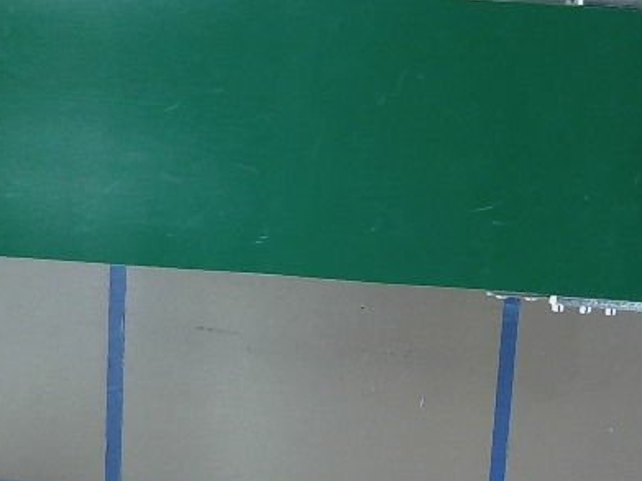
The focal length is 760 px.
Operator: Give me the depth of the point at column 324, row 28. Tell me briefly.
Robot: From the viewpoint of this photo, the point at column 324, row 28 is 0.392 m away.
Operator: So how far away from us is the point at column 10, row 450 in this picture? Tell me briefly.
Robot: From the lens, the point at column 10, row 450 is about 0.504 m away.
Operator: Compute the depth of the point at column 119, row 169 in camera coordinates. Tell me briefly.
Robot: The camera sees the point at column 119, row 169 at a depth of 0.408 m.
Operator: What depth would a depth sensor at the camera report for the point at column 265, row 30? Tell me briefly.
Robot: Looking through the camera, the point at column 265, row 30 is about 0.396 m away.
